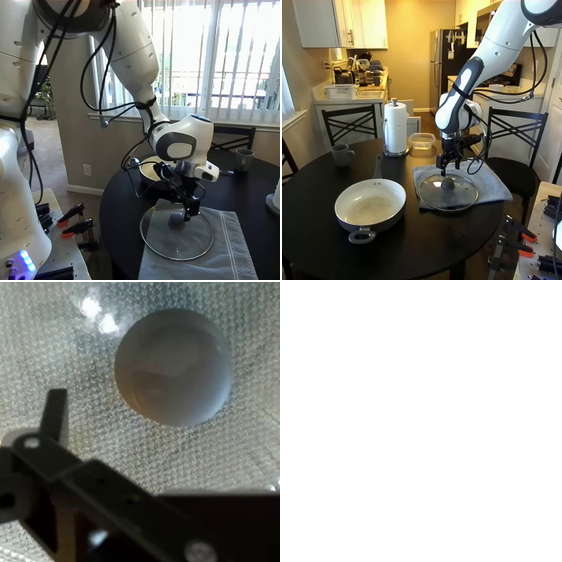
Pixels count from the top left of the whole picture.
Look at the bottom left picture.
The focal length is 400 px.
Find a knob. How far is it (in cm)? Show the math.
Position in the image: (174, 368)
Endpoints: (114, 368), (231, 368)
Size in pixels = 231 - 114 = 117 px
Actual size ≈ 5.9 cm
Distance from the camera = focal length * actual size / size in pixels = 400 * 5.9 / 117 = 20.2 cm
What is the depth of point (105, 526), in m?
0.082
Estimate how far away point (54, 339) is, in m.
0.249
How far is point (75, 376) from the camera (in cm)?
25.5
